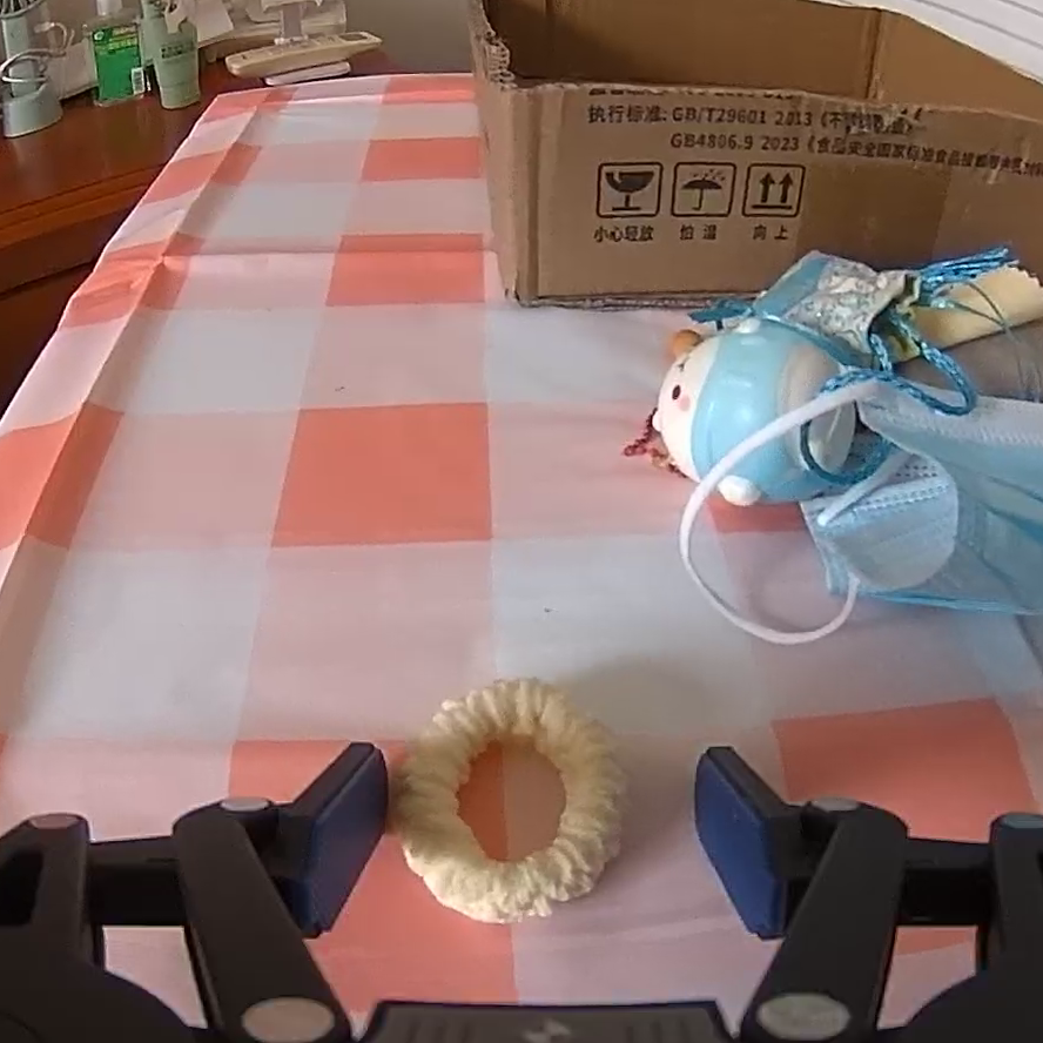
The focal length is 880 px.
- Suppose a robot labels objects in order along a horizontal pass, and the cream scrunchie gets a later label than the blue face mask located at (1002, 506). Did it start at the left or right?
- Right.
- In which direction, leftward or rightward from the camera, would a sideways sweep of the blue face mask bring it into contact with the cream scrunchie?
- Leftward.
